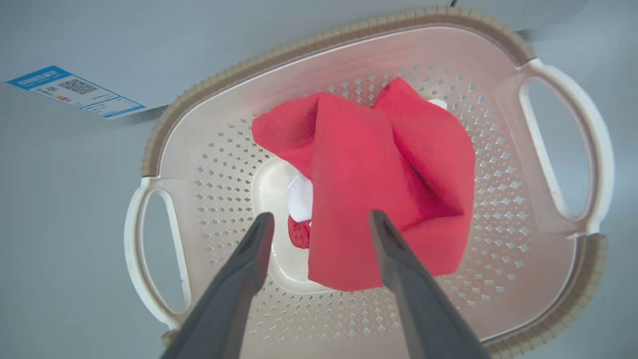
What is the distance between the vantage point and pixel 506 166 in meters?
0.184

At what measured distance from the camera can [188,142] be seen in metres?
0.197

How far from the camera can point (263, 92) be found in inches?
7.34

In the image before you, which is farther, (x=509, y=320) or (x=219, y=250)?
(x=219, y=250)

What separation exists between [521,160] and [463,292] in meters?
0.111

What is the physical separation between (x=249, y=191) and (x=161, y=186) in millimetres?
89

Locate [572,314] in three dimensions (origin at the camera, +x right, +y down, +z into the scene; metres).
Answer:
(0.138, 0.068, 0.125)

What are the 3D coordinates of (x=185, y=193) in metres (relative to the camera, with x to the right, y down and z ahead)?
(-0.115, 0.002, 0.207)

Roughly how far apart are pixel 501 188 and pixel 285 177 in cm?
19.7

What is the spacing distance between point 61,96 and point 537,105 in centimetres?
54.2

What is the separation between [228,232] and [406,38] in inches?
8.63

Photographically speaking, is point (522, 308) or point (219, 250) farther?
point (219, 250)

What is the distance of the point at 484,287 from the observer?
0.187 m

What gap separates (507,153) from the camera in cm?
18.2

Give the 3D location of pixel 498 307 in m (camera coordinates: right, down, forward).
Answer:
(0.124, 0.081, 0.165)

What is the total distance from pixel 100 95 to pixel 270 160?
0.629ft

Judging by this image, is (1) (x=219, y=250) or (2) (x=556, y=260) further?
(1) (x=219, y=250)

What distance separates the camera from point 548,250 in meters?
0.155

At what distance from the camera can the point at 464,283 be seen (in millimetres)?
201

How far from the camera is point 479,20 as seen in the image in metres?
0.141

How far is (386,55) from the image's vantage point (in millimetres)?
172
